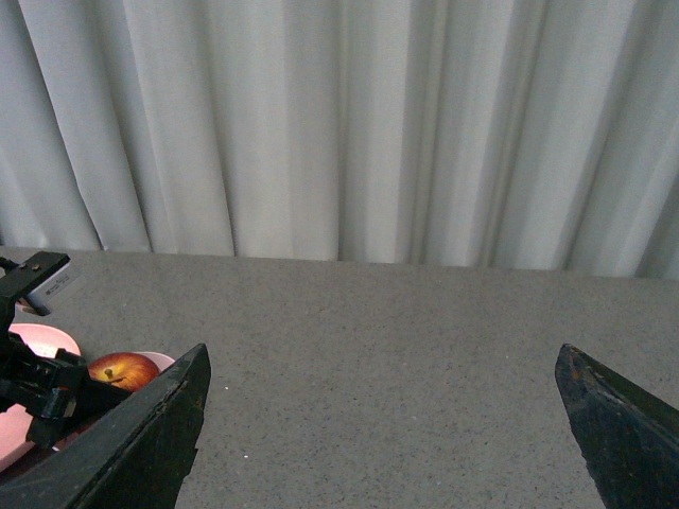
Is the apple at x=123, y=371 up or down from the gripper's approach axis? down
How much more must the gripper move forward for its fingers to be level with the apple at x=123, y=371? approx. 22.3 centimeters
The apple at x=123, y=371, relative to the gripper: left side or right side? left
